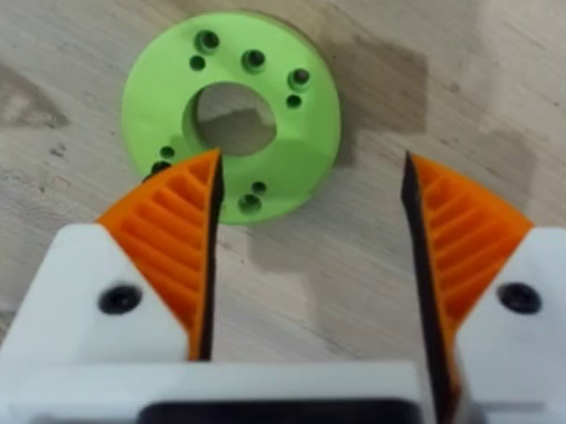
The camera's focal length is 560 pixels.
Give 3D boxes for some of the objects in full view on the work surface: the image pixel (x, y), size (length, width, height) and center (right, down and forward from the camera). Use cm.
1. green round disc: [264, 54], [8.6, 8.0, 1.9], [-1.8, -4.2, 23.2] cm

